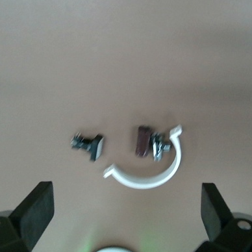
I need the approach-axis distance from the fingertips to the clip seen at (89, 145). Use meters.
Roughly 0.363 meters
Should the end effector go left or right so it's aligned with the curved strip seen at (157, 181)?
Right
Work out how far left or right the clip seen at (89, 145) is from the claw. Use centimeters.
Left 10.4 centimeters
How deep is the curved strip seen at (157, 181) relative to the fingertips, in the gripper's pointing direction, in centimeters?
Roughly 39.1 centimeters
